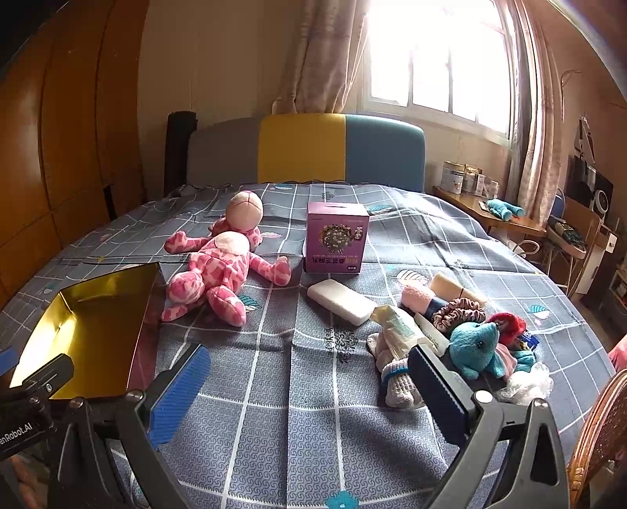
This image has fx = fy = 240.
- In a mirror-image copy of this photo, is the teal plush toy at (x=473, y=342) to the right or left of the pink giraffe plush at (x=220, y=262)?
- Left
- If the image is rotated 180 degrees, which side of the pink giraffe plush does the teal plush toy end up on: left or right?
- Left
